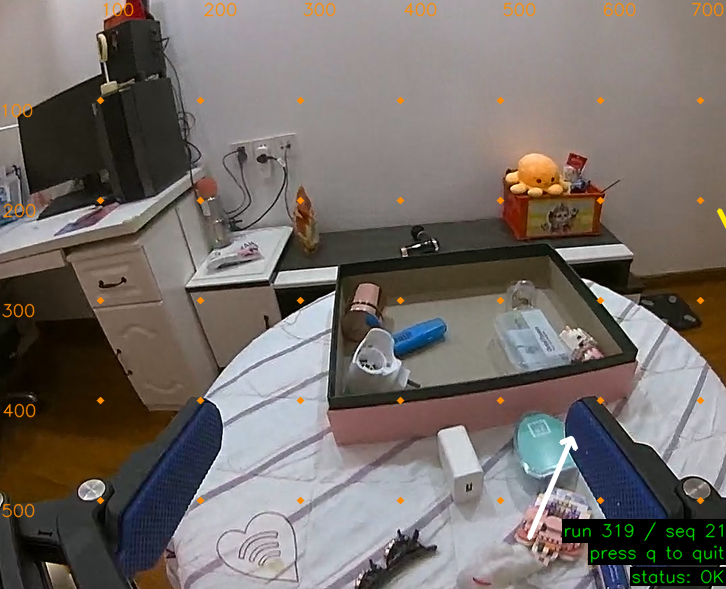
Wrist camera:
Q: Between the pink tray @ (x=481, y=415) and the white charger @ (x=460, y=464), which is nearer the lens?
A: the white charger
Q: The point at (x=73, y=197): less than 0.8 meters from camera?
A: no
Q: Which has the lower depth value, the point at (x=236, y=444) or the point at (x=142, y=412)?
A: the point at (x=236, y=444)
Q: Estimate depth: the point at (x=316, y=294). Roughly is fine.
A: 1.3 meters
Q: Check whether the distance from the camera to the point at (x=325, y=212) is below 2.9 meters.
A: yes
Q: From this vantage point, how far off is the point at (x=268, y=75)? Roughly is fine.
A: 1.3 meters
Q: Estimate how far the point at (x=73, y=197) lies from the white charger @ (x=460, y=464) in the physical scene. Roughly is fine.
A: 1.7 meters
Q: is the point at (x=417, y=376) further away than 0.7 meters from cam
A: no
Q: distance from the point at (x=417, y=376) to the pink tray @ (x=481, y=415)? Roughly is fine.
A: 0.1 meters
